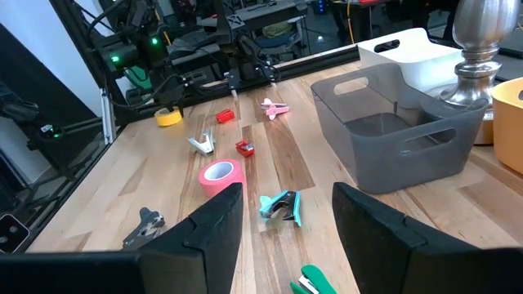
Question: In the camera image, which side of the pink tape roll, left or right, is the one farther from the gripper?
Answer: Left

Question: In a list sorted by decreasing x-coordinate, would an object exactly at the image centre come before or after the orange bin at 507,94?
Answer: After

